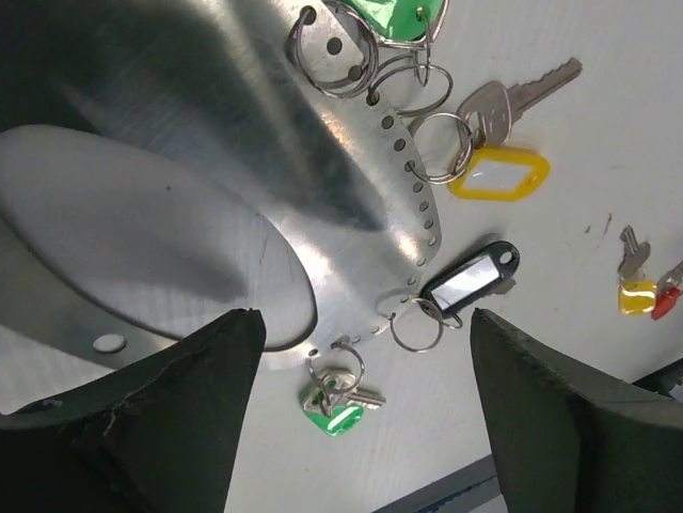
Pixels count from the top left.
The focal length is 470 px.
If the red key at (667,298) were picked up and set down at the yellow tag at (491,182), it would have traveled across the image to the left.
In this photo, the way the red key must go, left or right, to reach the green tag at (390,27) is left.
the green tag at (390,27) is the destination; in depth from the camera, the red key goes closer
